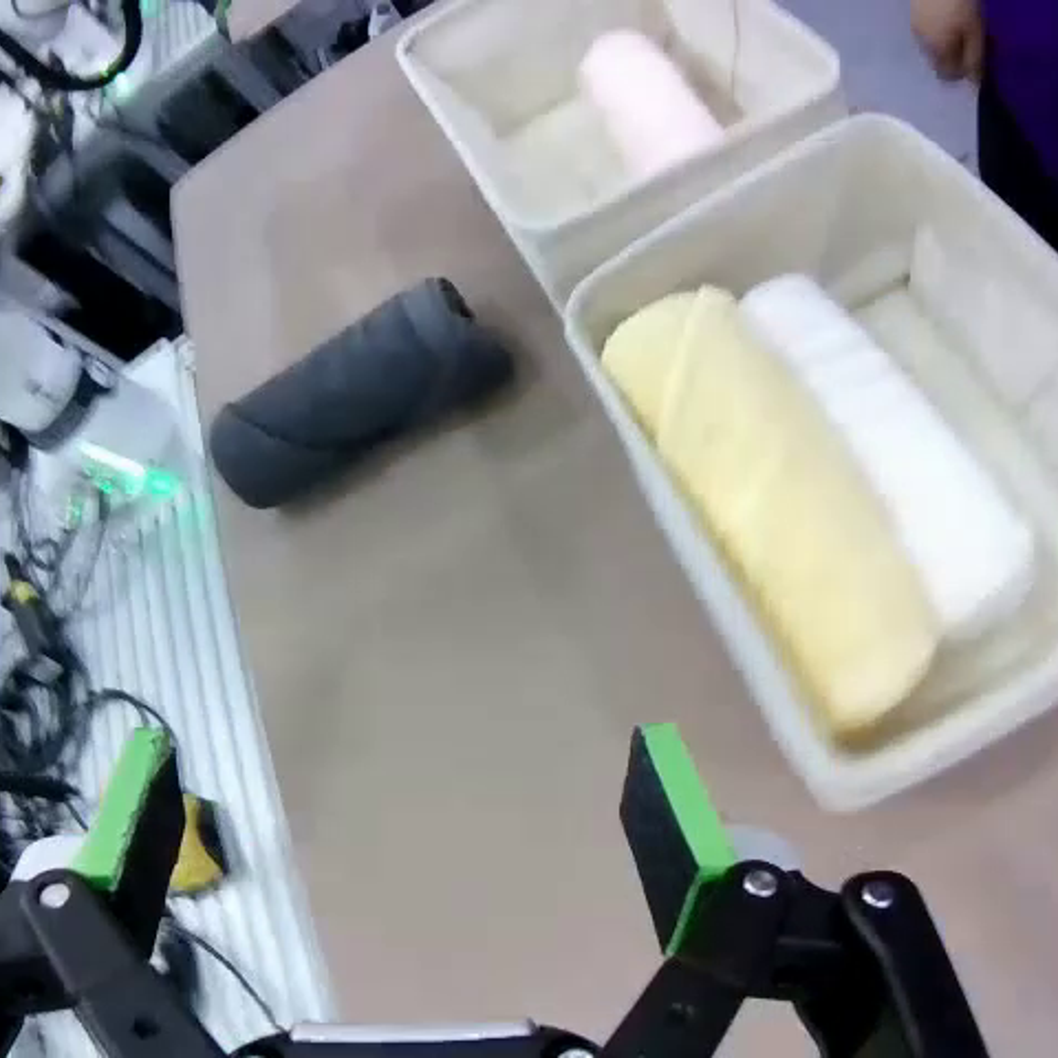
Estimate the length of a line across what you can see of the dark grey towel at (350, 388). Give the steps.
True size ≈ 7.9 cm
Edge pixels: (326, 343), (381, 444)
Size in the image = √((381 - 326)² + (444 - 343)²) = 115 px
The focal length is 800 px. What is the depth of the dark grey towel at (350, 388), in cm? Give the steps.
Distance = focal length · true size / size in the image = 800 · 7.9 / 115 = 55.0 cm
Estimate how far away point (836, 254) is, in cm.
39.9
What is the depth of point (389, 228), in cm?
65.6
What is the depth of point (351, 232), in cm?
67.6
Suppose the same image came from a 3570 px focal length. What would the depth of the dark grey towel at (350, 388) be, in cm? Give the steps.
Distance = focal length · true size / size in the image = 3570 · 7.9 / 115 = 245.2 cm
